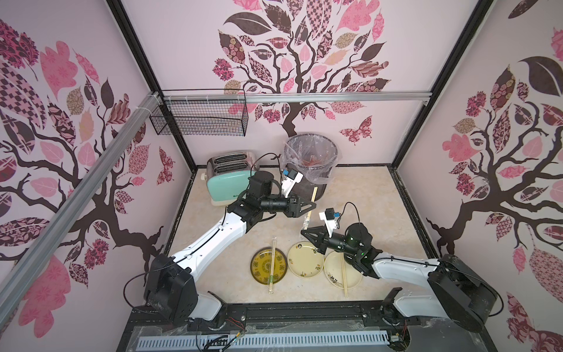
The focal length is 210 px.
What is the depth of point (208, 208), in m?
1.053
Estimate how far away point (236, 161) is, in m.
0.984
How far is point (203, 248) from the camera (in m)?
0.465
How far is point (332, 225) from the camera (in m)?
0.700
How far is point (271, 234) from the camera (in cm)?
96.4
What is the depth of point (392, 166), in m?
1.275
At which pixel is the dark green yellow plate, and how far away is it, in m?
(261, 261), 0.883 m
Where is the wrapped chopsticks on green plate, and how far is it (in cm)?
(273, 252), 88.3 cm
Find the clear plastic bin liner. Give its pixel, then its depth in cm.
(315, 155), 107.0 cm
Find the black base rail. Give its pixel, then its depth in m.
(295, 314), 0.766 m
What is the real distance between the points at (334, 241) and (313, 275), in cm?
22.0
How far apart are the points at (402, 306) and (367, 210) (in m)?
0.492
